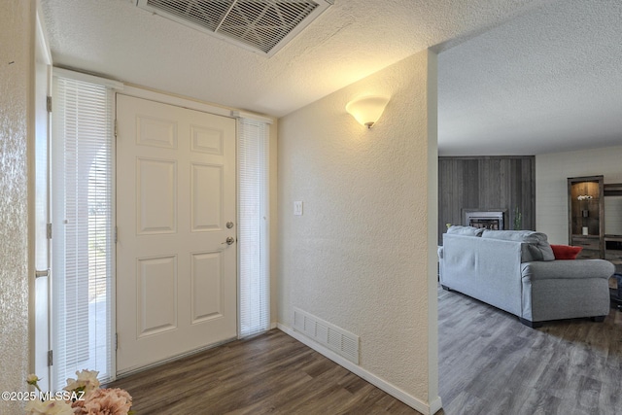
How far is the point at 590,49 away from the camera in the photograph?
180 cm

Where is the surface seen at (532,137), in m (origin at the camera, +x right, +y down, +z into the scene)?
(3.38, -1.07, 4.26)

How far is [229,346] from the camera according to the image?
2.46 meters

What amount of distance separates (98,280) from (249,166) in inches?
57.8

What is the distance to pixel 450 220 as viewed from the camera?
5902 mm

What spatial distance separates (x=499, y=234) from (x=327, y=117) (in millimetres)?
2578

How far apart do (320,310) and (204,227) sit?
123 centimetres

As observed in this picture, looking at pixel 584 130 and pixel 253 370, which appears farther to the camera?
pixel 584 130

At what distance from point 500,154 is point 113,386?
6.74 m

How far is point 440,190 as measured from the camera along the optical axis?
5895 millimetres

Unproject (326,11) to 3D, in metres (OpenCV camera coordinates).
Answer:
(0.07, -0.93, 1.32)

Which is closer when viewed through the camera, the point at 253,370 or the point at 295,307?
the point at 253,370

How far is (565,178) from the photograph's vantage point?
5359 mm

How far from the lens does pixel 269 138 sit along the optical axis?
2822 mm

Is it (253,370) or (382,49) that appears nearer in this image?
(382,49)

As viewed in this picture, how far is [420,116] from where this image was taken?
1.67 meters

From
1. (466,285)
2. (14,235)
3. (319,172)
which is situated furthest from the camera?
(466,285)

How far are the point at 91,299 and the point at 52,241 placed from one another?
18.3 inches

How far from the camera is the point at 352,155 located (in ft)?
6.92

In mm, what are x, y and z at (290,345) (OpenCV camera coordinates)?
(-186, 1229, 2484)

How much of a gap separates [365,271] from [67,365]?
6.77ft

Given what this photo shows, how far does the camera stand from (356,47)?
5.31ft

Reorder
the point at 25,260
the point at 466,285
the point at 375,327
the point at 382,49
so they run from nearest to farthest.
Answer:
the point at 25,260 → the point at 382,49 → the point at 375,327 → the point at 466,285
